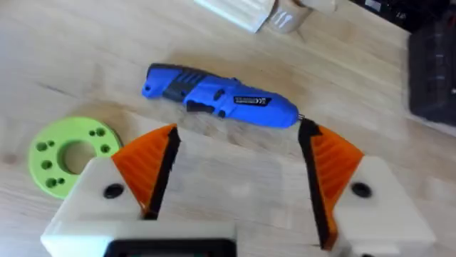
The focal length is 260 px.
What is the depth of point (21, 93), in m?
0.292
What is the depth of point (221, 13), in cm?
37.9
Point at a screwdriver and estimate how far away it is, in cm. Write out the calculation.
Location: (211, 93)
Opposite edges: (219, 116), (228, 78)
Span in the image = sqrt((228 - 219)**2 + (116 - 78)**2) = 39 px
Physical span ~ 4.9 cm
Depth = focal length * physical span / span in the image = 260 * 4.9 / 39 = 32.7 cm
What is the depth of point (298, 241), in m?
0.354
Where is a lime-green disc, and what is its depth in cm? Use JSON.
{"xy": [75, 129], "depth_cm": 28.5}
